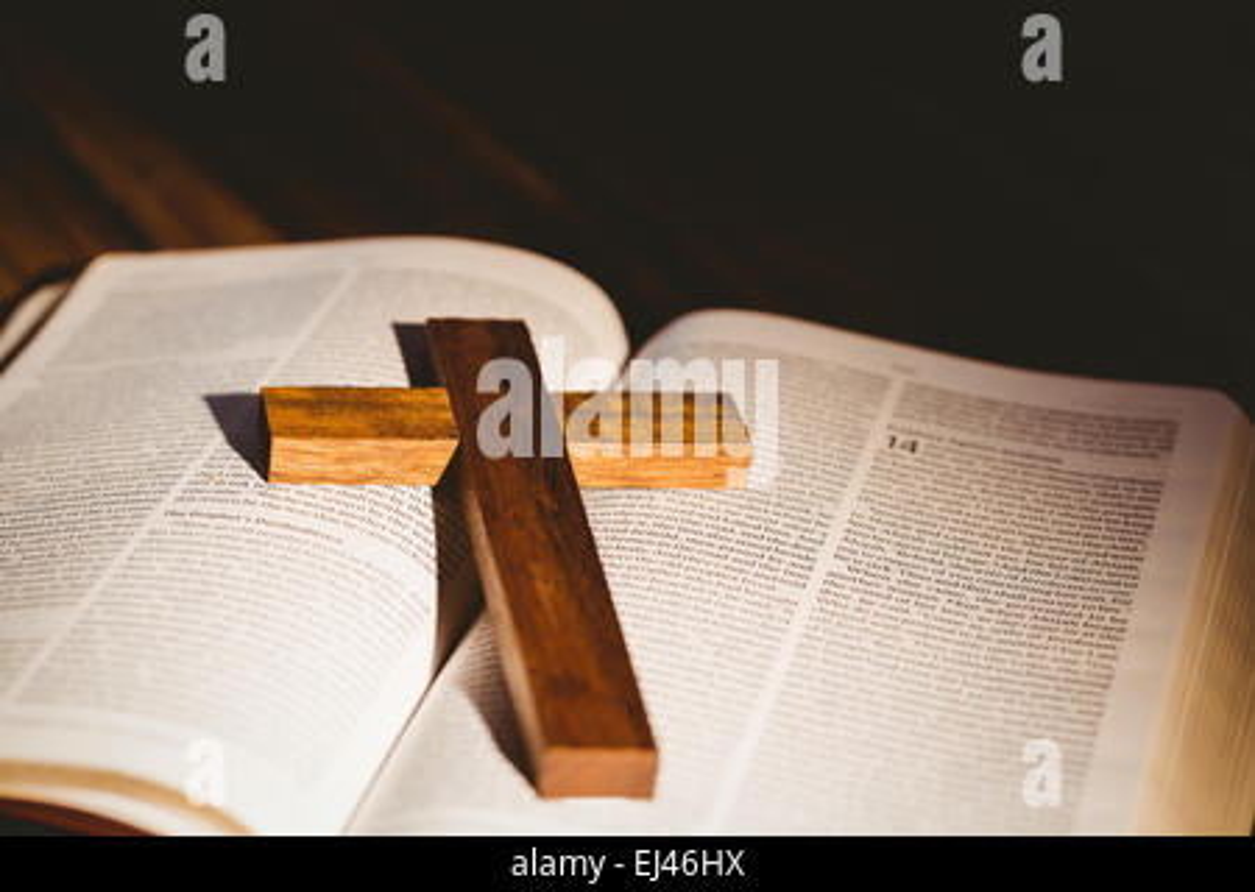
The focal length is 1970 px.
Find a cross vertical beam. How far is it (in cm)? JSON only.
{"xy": [545, 586], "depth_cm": 32.3}
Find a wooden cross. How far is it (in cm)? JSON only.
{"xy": [531, 525], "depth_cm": 33.7}
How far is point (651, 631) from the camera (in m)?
0.336
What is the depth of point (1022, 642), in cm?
33.8
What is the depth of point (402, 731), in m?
0.328
